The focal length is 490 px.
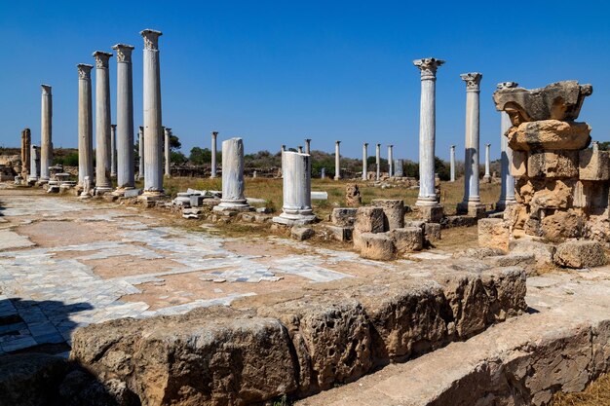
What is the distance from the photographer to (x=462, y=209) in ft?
60.4

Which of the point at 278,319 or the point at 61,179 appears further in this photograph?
the point at 61,179

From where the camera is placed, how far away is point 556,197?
845 cm

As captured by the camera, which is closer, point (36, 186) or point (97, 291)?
point (97, 291)

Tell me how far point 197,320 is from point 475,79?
18350 mm

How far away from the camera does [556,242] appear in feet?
27.2

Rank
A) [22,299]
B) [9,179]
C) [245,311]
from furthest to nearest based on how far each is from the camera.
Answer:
[9,179]
[22,299]
[245,311]

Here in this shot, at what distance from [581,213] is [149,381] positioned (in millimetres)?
8154

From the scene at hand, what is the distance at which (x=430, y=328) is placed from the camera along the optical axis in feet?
12.7

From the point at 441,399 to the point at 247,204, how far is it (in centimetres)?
1257

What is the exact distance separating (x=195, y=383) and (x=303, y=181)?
10622 mm

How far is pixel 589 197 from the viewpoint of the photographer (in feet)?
27.9

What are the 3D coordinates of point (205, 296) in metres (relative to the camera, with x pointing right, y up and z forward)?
(-1.31, -1.23, 6.41)

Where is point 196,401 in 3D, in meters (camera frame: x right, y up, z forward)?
(-0.61, -1.11, 2.72)

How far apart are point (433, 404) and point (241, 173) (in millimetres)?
12851

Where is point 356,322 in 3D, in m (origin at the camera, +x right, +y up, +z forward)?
(0.35, -0.83, 3.38)

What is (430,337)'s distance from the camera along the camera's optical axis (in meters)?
3.86

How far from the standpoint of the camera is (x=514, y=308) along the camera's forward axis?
4.67 m

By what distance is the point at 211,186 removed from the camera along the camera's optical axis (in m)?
28.3

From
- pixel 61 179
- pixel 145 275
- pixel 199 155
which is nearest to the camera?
pixel 145 275

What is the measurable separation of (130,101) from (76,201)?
16.7 feet

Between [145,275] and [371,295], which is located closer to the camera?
[371,295]

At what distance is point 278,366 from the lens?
118 inches
